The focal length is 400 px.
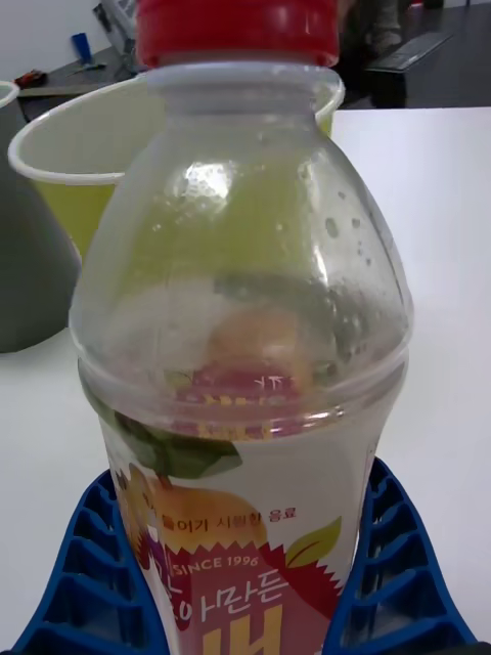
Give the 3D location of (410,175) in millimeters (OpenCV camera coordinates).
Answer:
(254, -233, 598)

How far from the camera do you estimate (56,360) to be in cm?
44.0

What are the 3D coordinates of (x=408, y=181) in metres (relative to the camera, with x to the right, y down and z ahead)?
(0.246, -0.219, 0.586)

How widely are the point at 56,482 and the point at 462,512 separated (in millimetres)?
308

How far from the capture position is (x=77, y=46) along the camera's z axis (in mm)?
2290

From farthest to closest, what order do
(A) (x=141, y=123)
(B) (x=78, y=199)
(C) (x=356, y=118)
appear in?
(C) (x=356, y=118) → (A) (x=141, y=123) → (B) (x=78, y=199)

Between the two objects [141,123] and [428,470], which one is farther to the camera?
[141,123]

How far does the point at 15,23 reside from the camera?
2.091 m

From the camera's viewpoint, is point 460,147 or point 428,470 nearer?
point 428,470

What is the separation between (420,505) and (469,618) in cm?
6.5

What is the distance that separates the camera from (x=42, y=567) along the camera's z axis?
27.9 centimetres

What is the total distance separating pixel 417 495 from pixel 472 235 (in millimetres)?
335

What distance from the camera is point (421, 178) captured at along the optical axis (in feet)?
1.928

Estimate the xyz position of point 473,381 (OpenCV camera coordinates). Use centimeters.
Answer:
(19.5, 4.3, 33.6)

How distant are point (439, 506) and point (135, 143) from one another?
37.1cm

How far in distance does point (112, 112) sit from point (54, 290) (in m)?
0.209

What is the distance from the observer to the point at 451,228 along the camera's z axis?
488 mm

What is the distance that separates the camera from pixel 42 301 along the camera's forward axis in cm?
43.9

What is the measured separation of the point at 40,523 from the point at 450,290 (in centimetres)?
43.2

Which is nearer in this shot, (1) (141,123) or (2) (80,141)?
(2) (80,141)

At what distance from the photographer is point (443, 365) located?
1.154 feet

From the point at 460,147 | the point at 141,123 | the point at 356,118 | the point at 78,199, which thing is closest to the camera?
the point at 78,199

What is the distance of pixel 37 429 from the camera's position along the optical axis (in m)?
0.374
